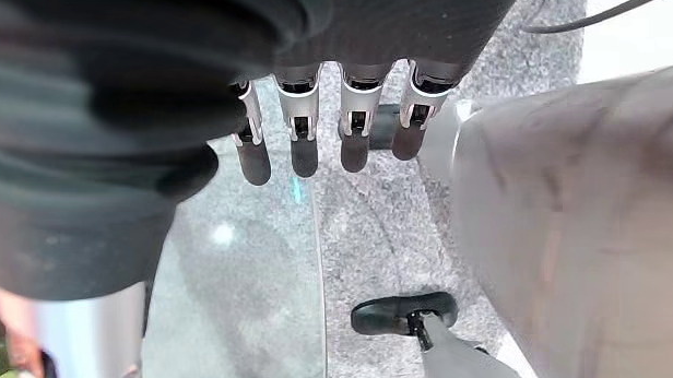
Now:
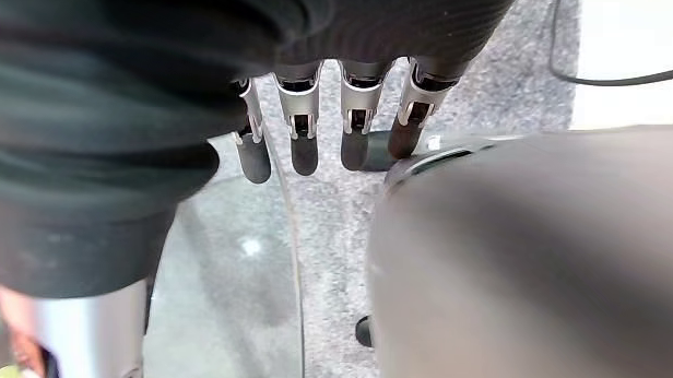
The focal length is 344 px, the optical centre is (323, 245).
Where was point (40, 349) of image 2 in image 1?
on the gripper
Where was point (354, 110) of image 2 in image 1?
on the gripper
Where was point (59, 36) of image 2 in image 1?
on the gripper
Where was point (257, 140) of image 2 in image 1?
on the gripper
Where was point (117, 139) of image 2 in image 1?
on the gripper
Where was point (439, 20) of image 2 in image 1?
on the gripper
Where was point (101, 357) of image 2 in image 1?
on the gripper
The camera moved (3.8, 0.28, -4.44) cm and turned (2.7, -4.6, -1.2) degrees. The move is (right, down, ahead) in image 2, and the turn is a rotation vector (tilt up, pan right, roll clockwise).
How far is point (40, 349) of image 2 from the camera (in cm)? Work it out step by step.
Match in image 1: it moves with the camera, so can't triangulate
Estimated depth ≈ 6.0 cm
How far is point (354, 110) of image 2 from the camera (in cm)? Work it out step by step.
Match in image 1: it moves with the camera, so can't triangulate
Estimated depth ≈ 13.8 cm
